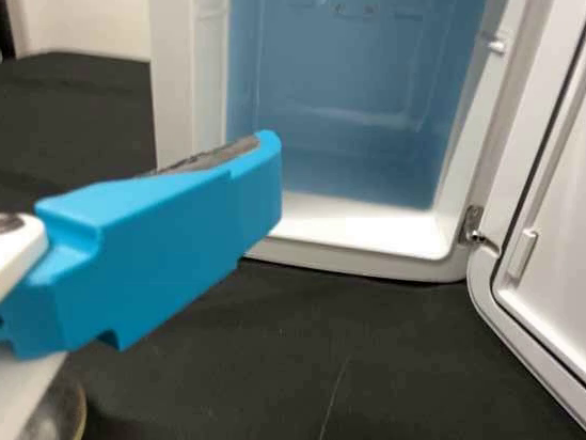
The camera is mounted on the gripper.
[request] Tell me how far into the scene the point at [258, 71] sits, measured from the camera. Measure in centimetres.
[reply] About 49.0 centimetres
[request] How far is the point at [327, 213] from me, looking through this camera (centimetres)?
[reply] About 39.1 centimetres
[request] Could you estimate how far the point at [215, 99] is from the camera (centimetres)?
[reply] About 40.1 centimetres
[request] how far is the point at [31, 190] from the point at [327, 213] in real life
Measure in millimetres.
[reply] About 245 millimetres
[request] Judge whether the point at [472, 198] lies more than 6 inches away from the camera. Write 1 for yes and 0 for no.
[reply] 1
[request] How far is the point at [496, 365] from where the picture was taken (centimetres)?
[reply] About 30.0 centimetres
